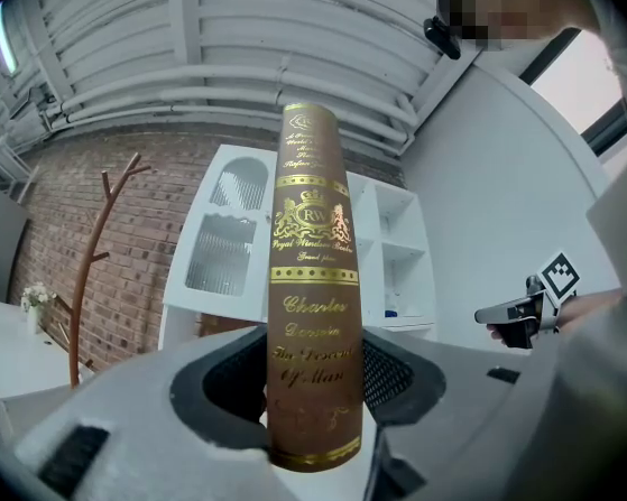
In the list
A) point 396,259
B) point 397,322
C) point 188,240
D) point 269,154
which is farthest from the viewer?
point 396,259

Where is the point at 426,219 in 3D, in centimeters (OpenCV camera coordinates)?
(83.1, -22.5, 110.4)

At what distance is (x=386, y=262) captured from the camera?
2.908 feet

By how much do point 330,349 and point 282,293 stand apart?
40 millimetres

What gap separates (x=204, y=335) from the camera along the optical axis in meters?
0.642

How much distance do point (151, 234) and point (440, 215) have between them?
5.778 ft

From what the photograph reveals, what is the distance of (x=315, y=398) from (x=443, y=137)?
1.605 metres

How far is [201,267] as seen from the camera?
0.450 metres

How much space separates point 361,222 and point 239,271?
0.572 m

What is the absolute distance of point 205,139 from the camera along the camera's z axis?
96.2 centimetres

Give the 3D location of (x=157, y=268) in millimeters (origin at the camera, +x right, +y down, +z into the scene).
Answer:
(-774, 96, 659)

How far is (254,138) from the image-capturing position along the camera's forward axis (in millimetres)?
1067

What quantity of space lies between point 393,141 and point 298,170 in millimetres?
1498

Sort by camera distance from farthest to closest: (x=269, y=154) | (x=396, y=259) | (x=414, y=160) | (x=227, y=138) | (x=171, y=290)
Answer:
(x=414, y=160) > (x=227, y=138) > (x=396, y=259) > (x=269, y=154) > (x=171, y=290)

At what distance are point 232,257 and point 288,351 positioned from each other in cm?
46.3

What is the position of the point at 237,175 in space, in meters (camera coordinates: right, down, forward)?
(-0.287, -0.284, 0.571)

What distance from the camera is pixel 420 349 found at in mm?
70

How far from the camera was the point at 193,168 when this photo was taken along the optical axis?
2.850 ft

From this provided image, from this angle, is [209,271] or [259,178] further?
[259,178]

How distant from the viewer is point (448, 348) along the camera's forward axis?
2.55 inches

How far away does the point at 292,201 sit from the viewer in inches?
3.95

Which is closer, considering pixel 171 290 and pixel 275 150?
pixel 171 290
